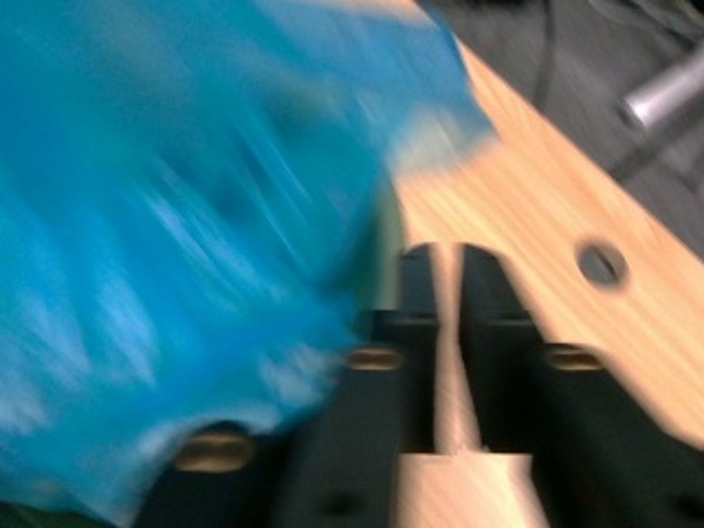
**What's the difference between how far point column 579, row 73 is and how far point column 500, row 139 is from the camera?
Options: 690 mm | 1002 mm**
1002 mm

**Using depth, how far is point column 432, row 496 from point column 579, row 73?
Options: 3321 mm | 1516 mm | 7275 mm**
1516 mm

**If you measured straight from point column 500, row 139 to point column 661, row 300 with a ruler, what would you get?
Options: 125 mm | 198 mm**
198 mm

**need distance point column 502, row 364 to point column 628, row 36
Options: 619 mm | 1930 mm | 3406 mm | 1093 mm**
1930 mm

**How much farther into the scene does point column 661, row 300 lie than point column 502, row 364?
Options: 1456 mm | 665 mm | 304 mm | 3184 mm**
304 mm

